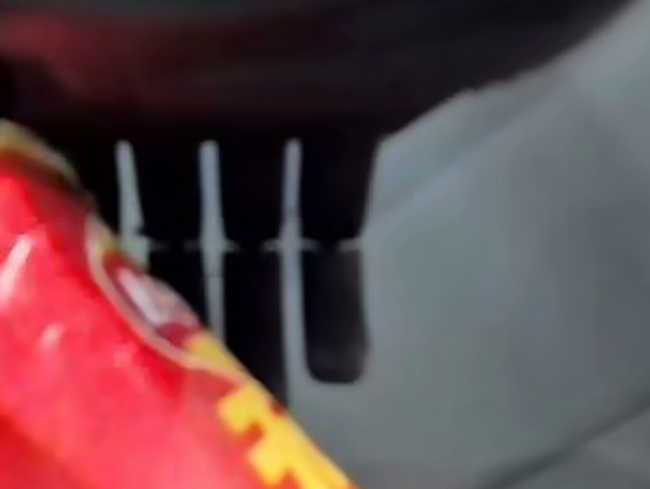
**Give me the range from the camera to pixel x=587, y=92. Tell me briefly.**
Around 35.9 centimetres.

**Give me the range from the camera to pixel x=173, y=426. Tell me briefly.**
Around 7.9 centimetres.

**Give me the range from the camera to pixel x=111, y=102. Tell me briefly.**
Around 6.6 centimetres.

